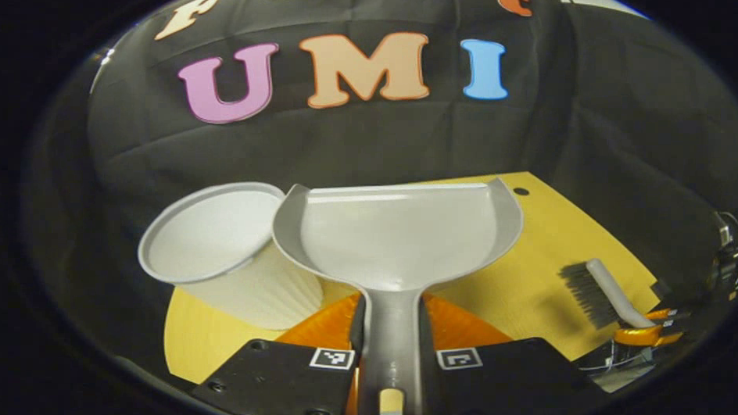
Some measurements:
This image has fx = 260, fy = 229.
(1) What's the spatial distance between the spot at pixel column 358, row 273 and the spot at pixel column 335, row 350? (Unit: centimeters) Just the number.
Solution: 9
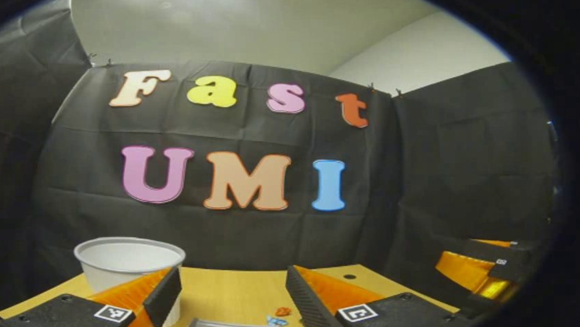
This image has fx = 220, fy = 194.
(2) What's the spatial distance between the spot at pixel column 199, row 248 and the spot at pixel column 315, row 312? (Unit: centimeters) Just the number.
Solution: 73
